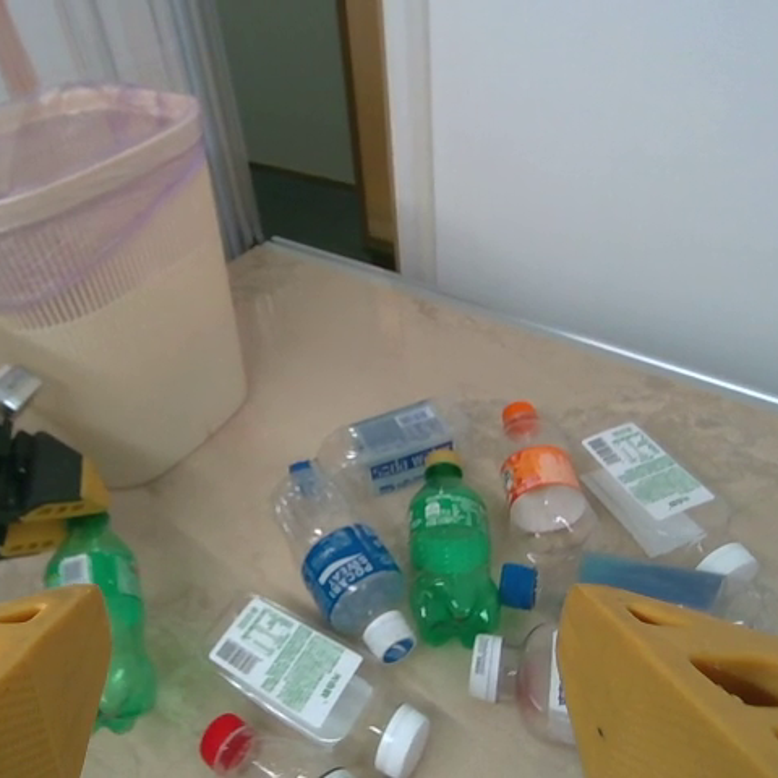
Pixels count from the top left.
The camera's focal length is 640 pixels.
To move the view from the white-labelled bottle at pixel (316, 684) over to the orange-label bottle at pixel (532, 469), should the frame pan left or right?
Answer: right
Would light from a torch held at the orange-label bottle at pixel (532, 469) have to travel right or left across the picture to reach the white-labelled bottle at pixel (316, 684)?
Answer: left
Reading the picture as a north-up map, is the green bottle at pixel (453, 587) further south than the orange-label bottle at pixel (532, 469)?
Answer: yes
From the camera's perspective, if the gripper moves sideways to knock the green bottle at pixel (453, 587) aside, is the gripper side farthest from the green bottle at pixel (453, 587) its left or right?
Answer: left
